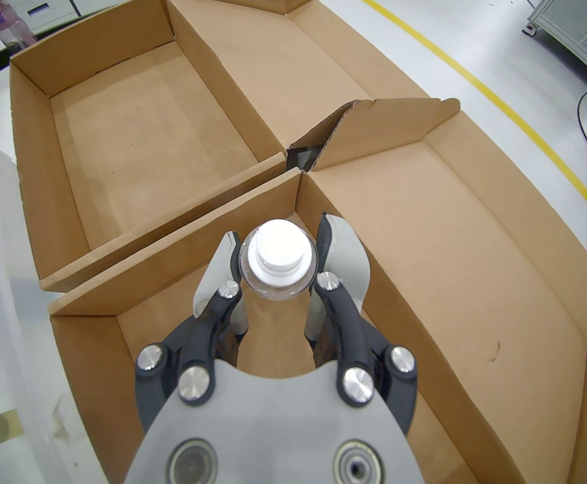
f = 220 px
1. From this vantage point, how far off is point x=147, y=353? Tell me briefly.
The camera is 69 millimeters from point x=147, y=353.
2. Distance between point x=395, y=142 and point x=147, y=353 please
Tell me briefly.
About 263 millimeters.
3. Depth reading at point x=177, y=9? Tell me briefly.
243 millimeters or so.
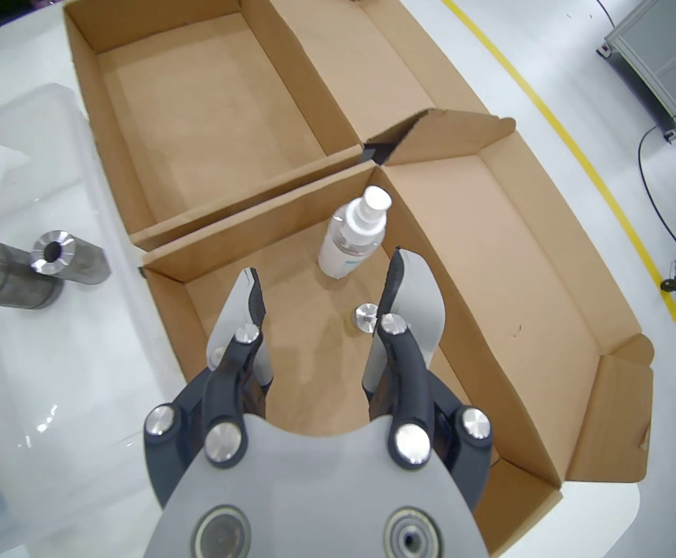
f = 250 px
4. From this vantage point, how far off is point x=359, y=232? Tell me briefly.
The camera is 157 millimeters from point x=359, y=232.
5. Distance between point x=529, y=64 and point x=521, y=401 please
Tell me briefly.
About 2125 millimeters.
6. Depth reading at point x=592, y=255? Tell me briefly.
301 millimeters or so.
